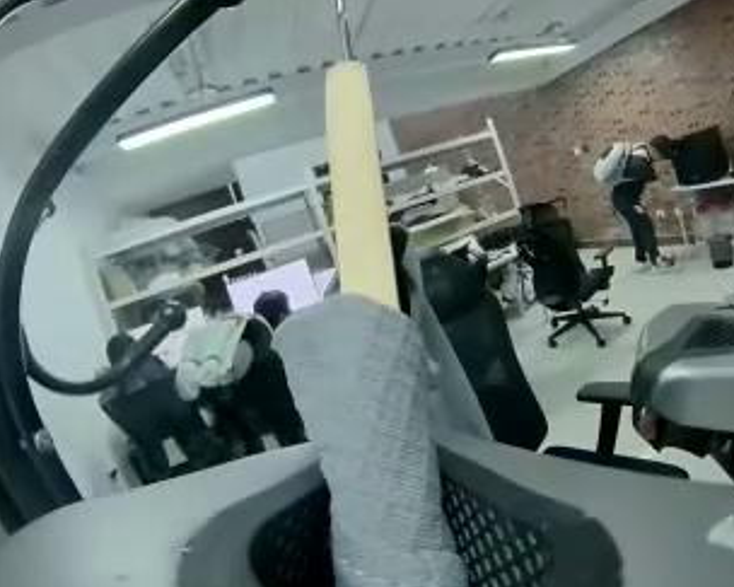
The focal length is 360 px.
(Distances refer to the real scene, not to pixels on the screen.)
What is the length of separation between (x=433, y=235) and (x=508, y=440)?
92.38 inches

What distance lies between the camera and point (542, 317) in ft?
10.373

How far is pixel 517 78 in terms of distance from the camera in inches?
151.34

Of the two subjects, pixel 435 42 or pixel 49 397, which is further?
pixel 435 42

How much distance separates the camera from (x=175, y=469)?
178.5cm

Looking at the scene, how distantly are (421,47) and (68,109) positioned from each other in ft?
10.145

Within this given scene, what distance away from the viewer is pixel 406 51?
2986 mm

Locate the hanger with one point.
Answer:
(353, 175)

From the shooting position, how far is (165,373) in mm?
1780

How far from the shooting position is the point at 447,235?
3163mm

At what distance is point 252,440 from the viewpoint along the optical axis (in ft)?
5.196

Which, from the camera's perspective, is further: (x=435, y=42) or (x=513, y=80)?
(x=513, y=80)

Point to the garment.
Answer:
(375, 455)

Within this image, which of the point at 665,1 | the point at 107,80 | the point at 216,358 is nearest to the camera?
the point at 107,80

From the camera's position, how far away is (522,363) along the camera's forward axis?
2589mm

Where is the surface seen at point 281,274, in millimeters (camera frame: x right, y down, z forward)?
(-608, -129, 2547)

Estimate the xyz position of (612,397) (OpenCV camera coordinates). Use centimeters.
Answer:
(64.4, 29.5, 86.6)

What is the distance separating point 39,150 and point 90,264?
0.978 meters

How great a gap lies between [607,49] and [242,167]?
4.266 meters
